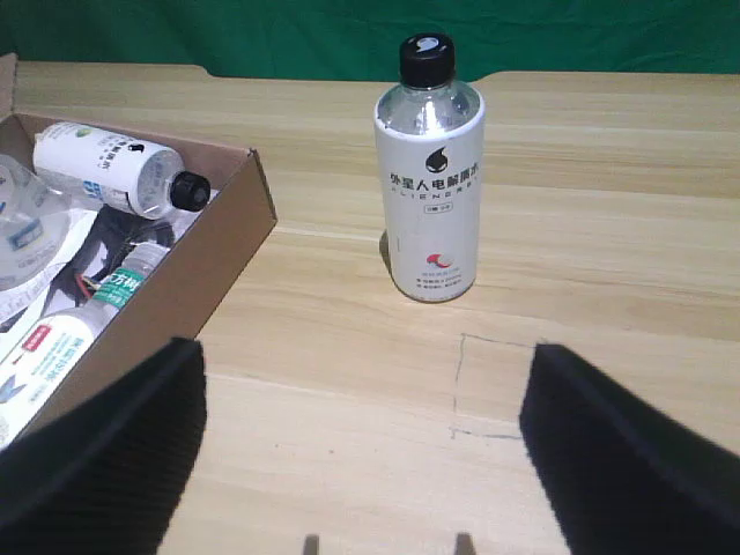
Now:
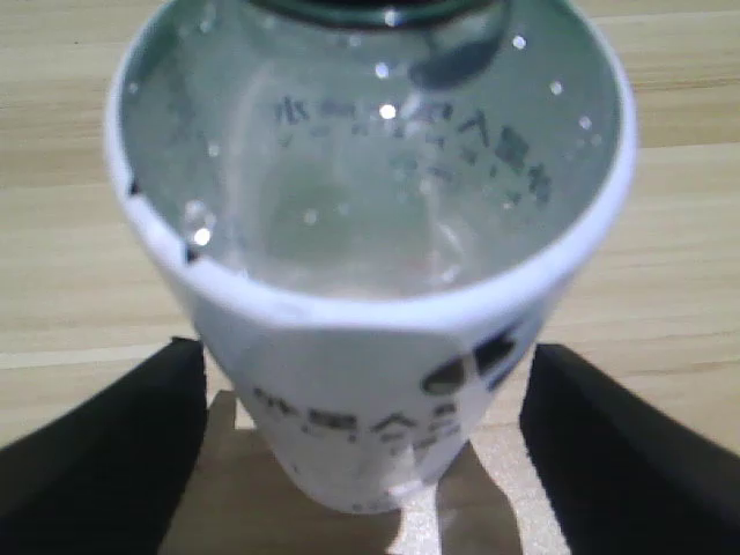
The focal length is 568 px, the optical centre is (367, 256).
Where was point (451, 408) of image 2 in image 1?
[437, 184]
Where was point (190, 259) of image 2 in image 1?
[385, 127]
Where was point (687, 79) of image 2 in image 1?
[657, 162]
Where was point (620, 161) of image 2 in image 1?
[471, 121]
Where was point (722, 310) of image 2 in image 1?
[624, 263]
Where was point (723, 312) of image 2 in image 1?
[625, 264]
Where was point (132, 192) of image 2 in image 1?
[378, 116]
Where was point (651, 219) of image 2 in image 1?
[604, 221]
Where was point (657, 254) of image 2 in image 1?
[600, 236]
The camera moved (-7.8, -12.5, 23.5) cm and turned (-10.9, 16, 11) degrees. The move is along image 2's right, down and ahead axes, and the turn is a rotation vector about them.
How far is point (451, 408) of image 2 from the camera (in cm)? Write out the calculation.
Same point in image 1: (437, 184)
Lens distortion: small
Corrected for the turn = (437, 184) rotated by (10.9, -16, -11) degrees = (250, 72)
Shift in y = 72 - 408 = -336 px
Pixels from centre = 72 - 256 = -184 px
Depth = (focal length * move down - pixels from centre * move ahead) / shift = (568 * (-12.5) - (-184) * 23.5) / (-336) = (-7100 - (-4324)) / (-336) = -2776 / (-336) = 8.3 cm
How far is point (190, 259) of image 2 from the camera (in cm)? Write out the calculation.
Same point in image 1: (385, 127)
Lens distortion: small
Corrected for the turn = (385, 127) rotated by (10.9, -16, -11) degrees = (180, 14)
Shift in y = 14 - 259 = -245 px
Pixels from centre = 14 - 256 = -242 px
Depth = (focal length * move down - pixels from centre * move ahead) / shift = (568 * (-12.5) - (-242) * 23.5) / (-245) = (-7100 - (-5687)) / (-245) = -1413 / (-245) = 5.8 cm
